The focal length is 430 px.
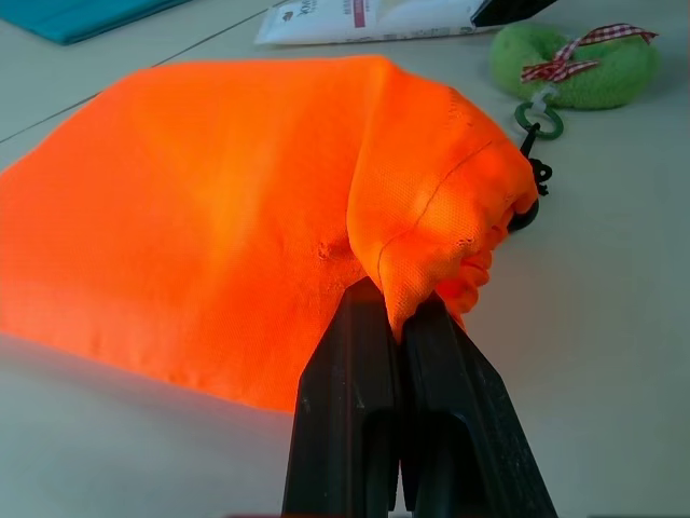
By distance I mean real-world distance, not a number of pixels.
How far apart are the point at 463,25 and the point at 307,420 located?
274 mm

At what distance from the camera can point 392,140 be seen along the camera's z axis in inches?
3.77

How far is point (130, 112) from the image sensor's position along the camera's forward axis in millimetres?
148

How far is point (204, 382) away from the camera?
0.353ft

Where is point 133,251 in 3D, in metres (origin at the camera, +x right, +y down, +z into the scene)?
(-0.063, -0.003, 0.126)

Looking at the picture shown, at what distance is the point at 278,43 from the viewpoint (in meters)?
0.277

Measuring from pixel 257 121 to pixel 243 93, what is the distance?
0.015 meters

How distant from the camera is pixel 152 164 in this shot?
0.139 meters

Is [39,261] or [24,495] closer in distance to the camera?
[24,495]

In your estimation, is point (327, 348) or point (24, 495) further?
point (24, 495)

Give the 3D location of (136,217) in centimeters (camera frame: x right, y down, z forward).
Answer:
(-6.4, -1.3, 13.1)

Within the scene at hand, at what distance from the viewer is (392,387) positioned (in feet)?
0.207

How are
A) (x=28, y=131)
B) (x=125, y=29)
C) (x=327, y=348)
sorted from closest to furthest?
(x=327, y=348)
(x=28, y=131)
(x=125, y=29)

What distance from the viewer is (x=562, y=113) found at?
0.685 ft

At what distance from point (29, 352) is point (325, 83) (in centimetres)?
12.1

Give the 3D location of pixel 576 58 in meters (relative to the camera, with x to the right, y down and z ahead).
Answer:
(0.110, -0.096, 0.200)

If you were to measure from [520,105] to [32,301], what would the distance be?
0.215 m

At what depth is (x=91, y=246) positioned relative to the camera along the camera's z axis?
0.426ft

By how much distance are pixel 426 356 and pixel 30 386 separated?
0.121 meters

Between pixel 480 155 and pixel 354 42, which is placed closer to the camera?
pixel 480 155

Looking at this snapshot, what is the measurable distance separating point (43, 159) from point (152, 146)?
0.047 meters

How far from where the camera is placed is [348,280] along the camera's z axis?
10.0 cm

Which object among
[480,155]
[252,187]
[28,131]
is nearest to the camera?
[480,155]
